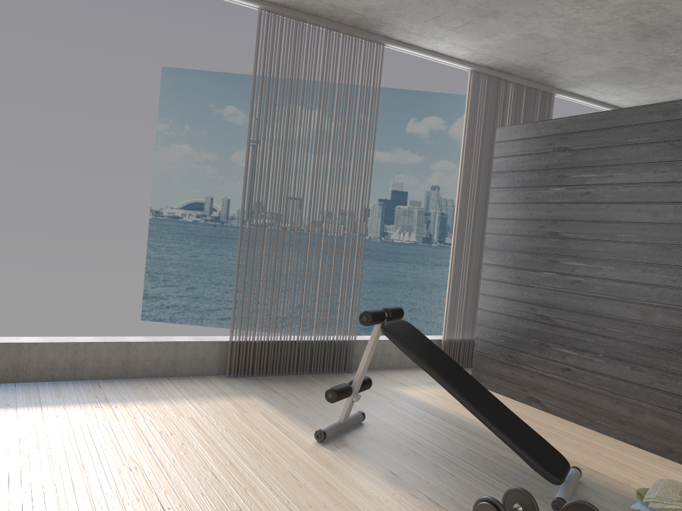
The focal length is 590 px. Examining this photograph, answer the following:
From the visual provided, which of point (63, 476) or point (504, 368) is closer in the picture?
point (63, 476)

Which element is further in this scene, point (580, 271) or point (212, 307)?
point (212, 307)

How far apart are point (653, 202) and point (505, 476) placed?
1945mm

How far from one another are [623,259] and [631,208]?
0.33 metres

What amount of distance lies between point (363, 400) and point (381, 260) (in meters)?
30.1

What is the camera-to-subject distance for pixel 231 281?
34.3 metres

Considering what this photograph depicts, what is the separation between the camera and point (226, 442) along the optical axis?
3091mm

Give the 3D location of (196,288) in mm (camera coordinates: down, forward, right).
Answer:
(1913, 34276, -8407)

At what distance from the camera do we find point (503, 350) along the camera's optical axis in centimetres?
467

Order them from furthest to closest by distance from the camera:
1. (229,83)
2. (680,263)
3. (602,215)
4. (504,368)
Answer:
(229,83)
(504,368)
(602,215)
(680,263)

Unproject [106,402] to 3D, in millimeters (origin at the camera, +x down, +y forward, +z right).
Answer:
(885, 3558, -1414)

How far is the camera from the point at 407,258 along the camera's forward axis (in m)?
34.1

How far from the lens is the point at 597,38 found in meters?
4.38

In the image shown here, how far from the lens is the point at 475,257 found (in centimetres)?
552

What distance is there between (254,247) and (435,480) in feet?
7.33

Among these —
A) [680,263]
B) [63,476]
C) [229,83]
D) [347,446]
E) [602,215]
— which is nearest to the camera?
[63,476]

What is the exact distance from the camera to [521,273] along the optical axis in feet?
14.9

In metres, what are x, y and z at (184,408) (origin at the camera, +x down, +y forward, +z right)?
(0.93, 3.57, -0.94)

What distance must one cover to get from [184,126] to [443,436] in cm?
3303

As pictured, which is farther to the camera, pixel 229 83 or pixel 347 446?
pixel 229 83

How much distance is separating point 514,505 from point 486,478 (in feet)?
1.68

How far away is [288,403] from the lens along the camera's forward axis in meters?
3.88

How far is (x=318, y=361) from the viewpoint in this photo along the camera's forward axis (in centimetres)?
476
